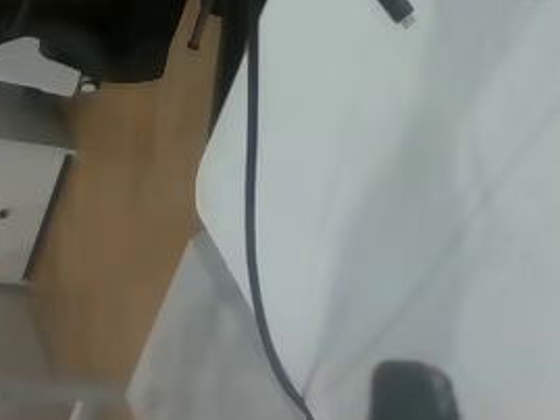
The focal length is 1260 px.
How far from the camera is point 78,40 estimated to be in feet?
7.458

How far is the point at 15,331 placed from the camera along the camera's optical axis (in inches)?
151.16

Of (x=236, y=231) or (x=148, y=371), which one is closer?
(x=236, y=231)

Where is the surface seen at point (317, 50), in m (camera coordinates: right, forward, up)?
(0.022, 0.749, 0.095)

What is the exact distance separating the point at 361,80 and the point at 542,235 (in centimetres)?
18.1

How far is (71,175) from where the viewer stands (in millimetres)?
3646

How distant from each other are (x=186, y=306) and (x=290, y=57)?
1.008 meters

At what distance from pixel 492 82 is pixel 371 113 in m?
0.104

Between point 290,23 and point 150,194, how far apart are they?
232.3 centimetres

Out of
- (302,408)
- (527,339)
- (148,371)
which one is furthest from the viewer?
(148,371)

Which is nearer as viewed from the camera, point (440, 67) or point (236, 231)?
point (440, 67)

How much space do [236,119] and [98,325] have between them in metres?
2.562

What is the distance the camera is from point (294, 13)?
0.780m

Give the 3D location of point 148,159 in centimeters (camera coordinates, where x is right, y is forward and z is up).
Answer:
(-32.4, 312.4, 12.6)

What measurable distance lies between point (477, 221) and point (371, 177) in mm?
98

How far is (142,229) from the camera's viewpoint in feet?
10.238

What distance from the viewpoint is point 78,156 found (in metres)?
3.608

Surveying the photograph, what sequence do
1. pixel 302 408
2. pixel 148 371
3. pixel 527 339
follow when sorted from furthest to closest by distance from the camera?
1. pixel 148 371
2. pixel 302 408
3. pixel 527 339

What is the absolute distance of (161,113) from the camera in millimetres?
3087

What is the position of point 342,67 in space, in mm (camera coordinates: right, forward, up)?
(36, 723, 82)

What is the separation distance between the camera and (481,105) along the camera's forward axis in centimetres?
60.7

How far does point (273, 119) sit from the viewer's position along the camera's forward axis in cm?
78.8
